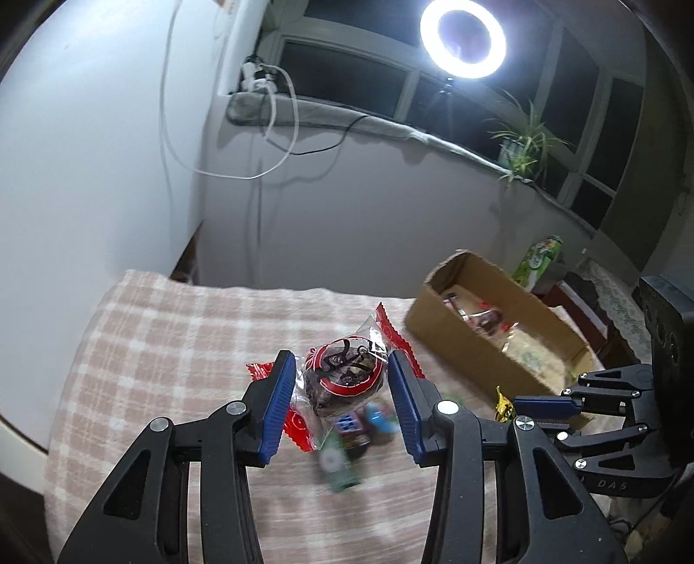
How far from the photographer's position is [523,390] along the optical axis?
204mm

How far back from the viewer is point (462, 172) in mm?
627

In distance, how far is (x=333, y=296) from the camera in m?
0.306

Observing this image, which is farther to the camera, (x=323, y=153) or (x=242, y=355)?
(x=323, y=153)

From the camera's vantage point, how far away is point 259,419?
7.2cm

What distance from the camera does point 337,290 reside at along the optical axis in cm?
82.4

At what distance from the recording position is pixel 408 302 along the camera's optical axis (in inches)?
13.23

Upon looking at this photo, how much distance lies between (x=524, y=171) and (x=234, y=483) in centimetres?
80.1

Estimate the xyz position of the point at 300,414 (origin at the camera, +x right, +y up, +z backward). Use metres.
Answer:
(-0.021, -0.064, -0.123)

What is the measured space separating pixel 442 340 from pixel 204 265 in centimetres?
67.4

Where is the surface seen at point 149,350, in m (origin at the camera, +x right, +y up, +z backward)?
(-0.168, -0.054, -0.184)

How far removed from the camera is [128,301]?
20.8 centimetres

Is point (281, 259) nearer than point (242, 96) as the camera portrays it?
No

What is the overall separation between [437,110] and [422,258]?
45.0 centimetres

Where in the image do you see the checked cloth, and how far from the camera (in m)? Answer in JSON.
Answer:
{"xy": [173, 339], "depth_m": 0.203}

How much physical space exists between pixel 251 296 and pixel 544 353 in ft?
1.165

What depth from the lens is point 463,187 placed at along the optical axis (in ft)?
2.155

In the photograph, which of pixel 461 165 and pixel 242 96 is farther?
pixel 461 165
